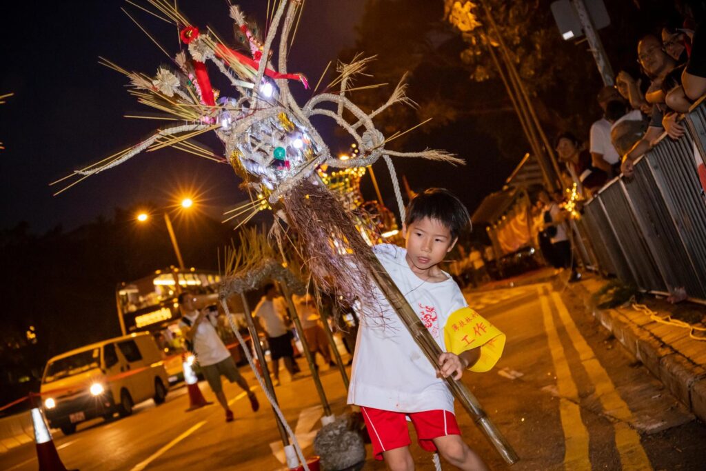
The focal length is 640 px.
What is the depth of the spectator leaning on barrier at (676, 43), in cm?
536.7
